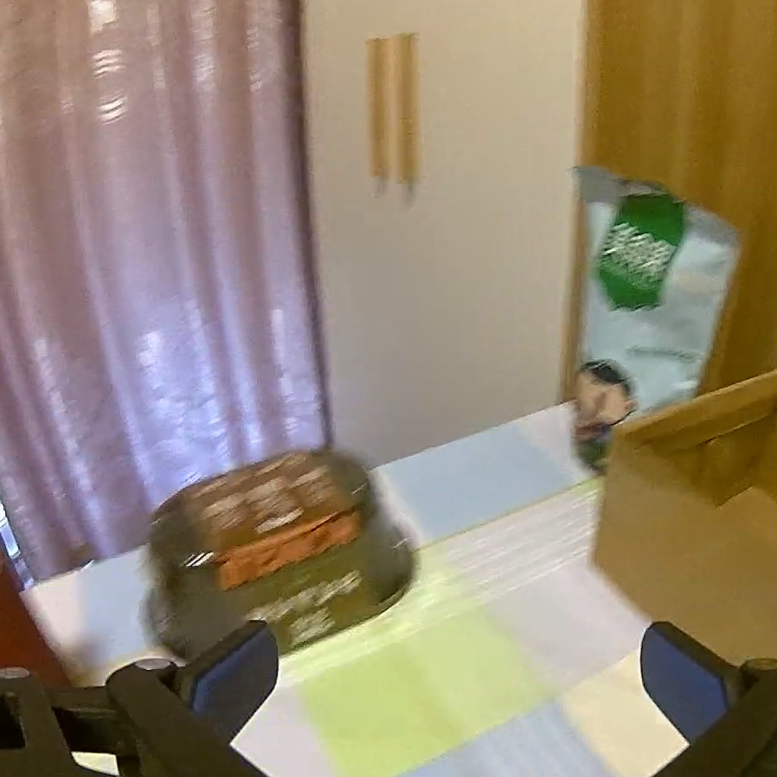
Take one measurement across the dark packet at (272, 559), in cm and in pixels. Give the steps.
Actual size ≈ 13.3 cm
Edges: (241, 467), (302, 648)
Apparent size = √((302 − 241)² + (648 − 467)²) = 191 px
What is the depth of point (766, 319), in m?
0.89
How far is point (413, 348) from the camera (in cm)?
102.1
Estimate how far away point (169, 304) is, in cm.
119.2
